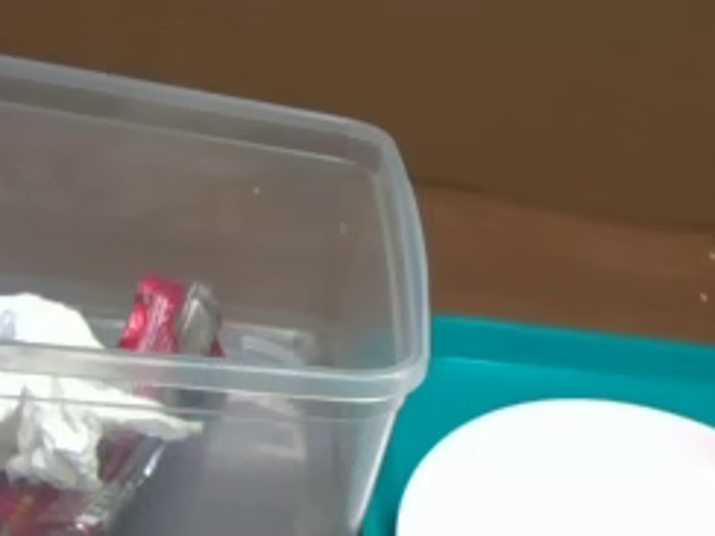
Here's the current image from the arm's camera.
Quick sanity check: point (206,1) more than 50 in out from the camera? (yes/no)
No
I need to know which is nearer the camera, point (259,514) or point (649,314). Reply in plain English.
Point (259,514) is closer.
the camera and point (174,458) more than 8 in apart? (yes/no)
Yes
